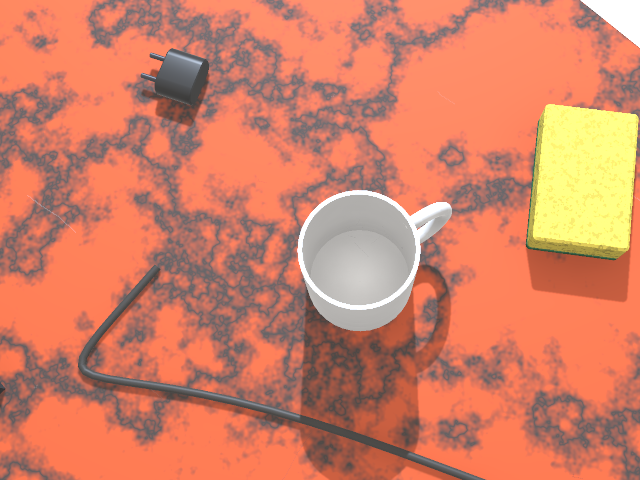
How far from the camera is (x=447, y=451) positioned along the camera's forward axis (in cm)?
67.0

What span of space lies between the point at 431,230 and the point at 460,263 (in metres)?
0.046

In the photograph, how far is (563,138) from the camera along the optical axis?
68.8 cm

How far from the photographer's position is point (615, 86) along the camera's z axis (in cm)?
73.1

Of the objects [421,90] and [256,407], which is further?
[421,90]

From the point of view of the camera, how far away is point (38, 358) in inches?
27.60

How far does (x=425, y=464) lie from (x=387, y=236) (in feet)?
0.568

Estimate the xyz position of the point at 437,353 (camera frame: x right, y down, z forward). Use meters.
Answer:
(0.089, 0.086, 0.688)

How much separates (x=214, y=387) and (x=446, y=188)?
239 mm

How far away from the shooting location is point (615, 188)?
2.220 ft

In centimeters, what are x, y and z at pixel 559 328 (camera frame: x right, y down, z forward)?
(18.2, 6.7, 68.8)

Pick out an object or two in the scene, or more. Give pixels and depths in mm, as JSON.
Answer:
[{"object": "mug", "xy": [364, 256], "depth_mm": 704}]

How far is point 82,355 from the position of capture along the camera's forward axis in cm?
69.4

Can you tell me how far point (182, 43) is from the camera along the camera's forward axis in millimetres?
758

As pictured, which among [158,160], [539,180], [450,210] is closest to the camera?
[450,210]

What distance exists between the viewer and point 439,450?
0.671 metres

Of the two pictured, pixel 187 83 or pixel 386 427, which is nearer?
pixel 386 427

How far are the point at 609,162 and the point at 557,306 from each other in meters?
0.116
